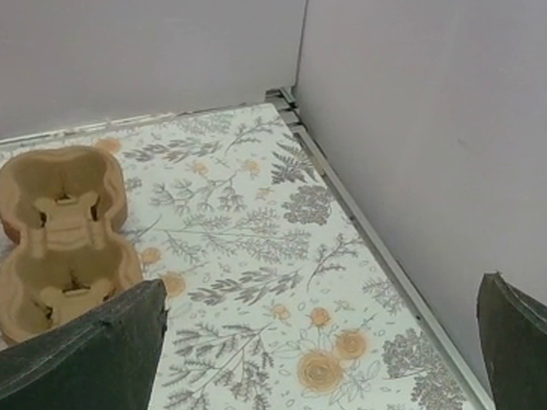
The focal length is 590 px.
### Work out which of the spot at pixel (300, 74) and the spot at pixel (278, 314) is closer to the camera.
The spot at pixel (278, 314)

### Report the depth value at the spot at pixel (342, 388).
Around 19.8 inches

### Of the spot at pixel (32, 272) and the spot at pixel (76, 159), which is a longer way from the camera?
The spot at pixel (76, 159)

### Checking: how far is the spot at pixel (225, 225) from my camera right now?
Around 24.3 inches

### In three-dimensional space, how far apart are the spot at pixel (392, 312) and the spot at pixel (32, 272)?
Around 12.6 inches

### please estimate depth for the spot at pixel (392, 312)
Around 22.1 inches

